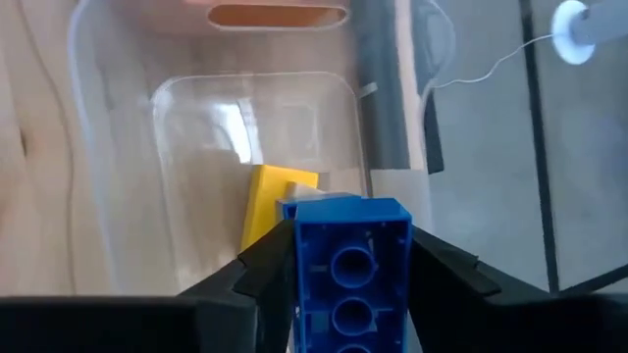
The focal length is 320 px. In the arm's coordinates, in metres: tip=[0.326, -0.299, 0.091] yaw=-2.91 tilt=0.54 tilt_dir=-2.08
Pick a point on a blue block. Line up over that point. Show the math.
Blue block: pixel (349, 265)
Where the gripper would land: (347, 232)
Offset right in the picture ≈ -0.008 m
Offset up in the picture ≈ -0.006 m
Picture right, in the arm's axes = (cos(yaw), sin(yaw)) = (cos(-2.91), sin(-2.91)) = (-0.973, -0.230)
Picture up, in the arm's axes = (-sin(yaw), cos(yaw)) = (0.230, -0.973)
Move = offset right × picture right + offset up × picture up = -0.008 × (-0.973, -0.230) + (-0.006) × (0.230, -0.973) = (0.006, 0.008) m
New position = tip + move = (0.326, -0.299) + (0.006, 0.008) = (0.332, -0.291) m
Length of the move = √(0.006² + 0.008²) = 0.010 m
Already lined up (within 0.02 m)? 0.010 < 0.02, so yes
